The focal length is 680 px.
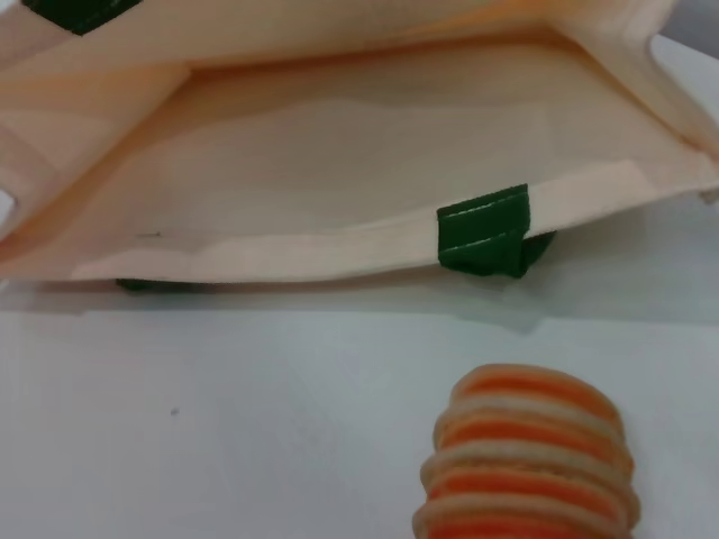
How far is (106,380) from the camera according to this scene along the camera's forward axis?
0.252 metres

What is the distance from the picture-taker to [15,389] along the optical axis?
0.255m
